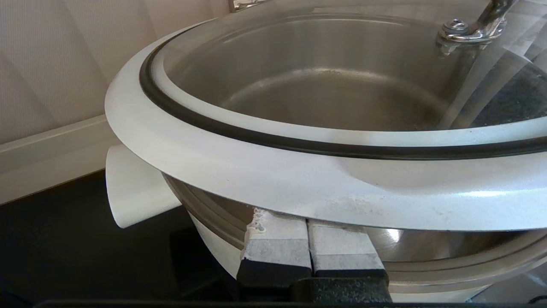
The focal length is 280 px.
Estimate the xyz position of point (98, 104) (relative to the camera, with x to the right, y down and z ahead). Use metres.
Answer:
(-0.233, -0.070, 0.365)

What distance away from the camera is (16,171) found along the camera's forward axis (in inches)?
13.57

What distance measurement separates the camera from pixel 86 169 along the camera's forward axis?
34.0cm

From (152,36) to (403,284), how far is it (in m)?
0.37

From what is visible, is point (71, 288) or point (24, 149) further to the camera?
point (24, 149)

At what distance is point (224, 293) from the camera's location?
0.23 meters

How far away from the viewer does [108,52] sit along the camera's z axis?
1.097 ft

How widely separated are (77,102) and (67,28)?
9.1cm

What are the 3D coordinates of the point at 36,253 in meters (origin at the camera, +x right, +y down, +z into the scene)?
(-0.226, 0.091, 0.261)

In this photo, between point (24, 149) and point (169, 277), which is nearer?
point (169, 277)

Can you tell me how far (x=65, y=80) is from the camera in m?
0.33

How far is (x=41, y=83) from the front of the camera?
322 millimetres

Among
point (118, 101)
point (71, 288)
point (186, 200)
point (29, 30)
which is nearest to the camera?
point (118, 101)

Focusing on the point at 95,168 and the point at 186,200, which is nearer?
the point at 186,200

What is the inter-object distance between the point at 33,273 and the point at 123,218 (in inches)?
5.63

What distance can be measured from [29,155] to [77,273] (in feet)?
0.65

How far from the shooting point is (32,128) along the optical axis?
1.139 feet

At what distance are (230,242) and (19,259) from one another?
9.94 inches

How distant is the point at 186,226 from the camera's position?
0.27m

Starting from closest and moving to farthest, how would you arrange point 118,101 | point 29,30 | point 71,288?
point 118,101 < point 71,288 < point 29,30

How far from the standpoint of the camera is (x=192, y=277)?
9.32 inches

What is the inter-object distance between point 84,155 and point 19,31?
0.486 ft

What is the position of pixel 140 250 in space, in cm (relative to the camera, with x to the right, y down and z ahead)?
(-12.5, 8.6, 25.8)
